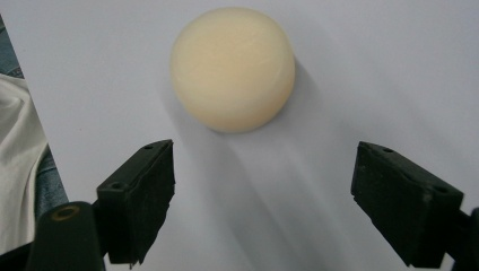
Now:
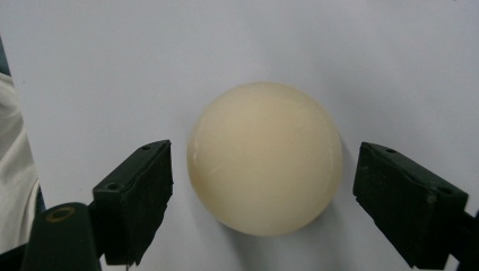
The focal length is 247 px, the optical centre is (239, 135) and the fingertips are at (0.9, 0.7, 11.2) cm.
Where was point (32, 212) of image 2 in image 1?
[32, 191]
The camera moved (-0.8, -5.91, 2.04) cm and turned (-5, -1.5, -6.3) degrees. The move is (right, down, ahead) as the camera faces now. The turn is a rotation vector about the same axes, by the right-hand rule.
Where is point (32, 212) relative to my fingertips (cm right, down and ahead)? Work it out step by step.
Same point in image 1: (32, 191)
Lens distortion: small
With the camera's turn undone = (32, 191) rotated by (5, 1.5, 6.3) degrees = (42, 146)
Disparity in y = 146 - 212 = -66 px
Pixels from centre = 146 - 135 = 11 px
Depth = (focal length * move down - pixels from centre * move ahead) / disparity = (247 * (-5.91) - 11 * 2.04) / (-66) = (-1459.77 - 22.44) / (-66) = -1482.21 / (-66) = 22.5 cm
Right of the camera: about -19.1 cm
Down from the camera: about 7.1 cm
From the fingertips = (right, down, depth) - fingertips = (-19.1, 7.1, 22.5) - (0.9, 0.7, 11.2) = (-20.0, 6.4, 11.3) cm
Is that point where the fingertips would close? no
